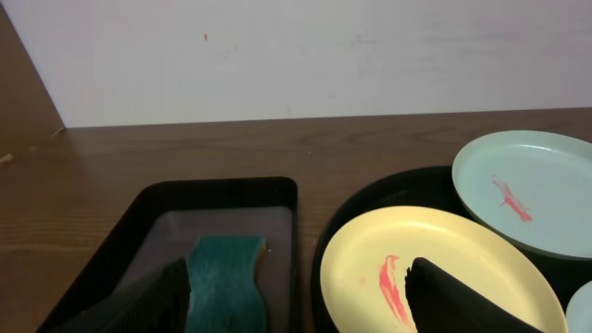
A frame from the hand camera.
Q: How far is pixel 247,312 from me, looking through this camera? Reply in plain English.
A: Pixel 247,312 sits 230 mm from the camera.
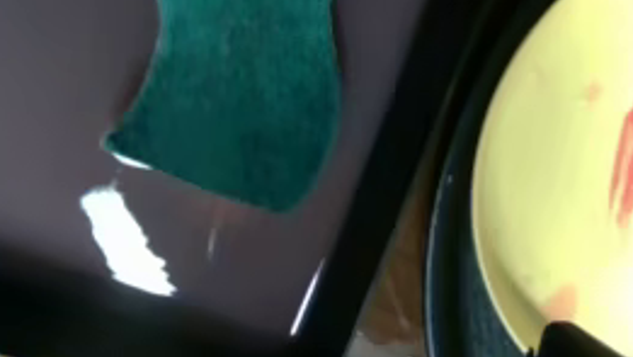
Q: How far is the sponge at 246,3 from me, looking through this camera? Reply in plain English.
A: The sponge at 246,3 sits 239 mm from the camera.
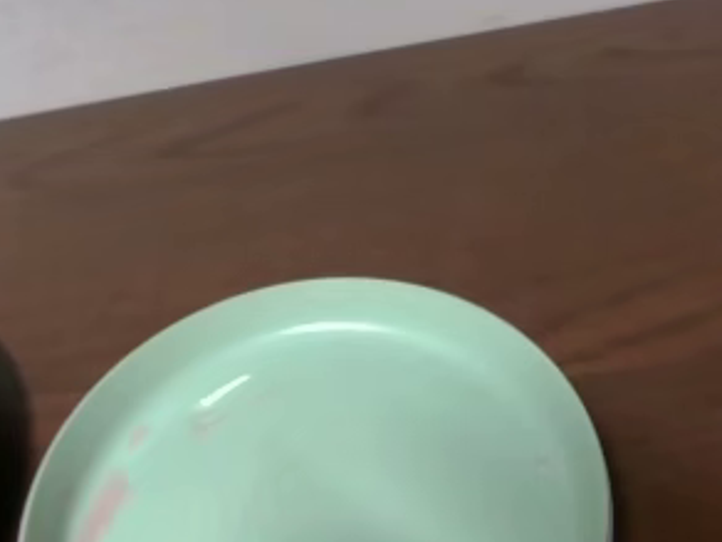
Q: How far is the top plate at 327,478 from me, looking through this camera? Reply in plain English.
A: The top plate at 327,478 sits 280 mm from the camera.
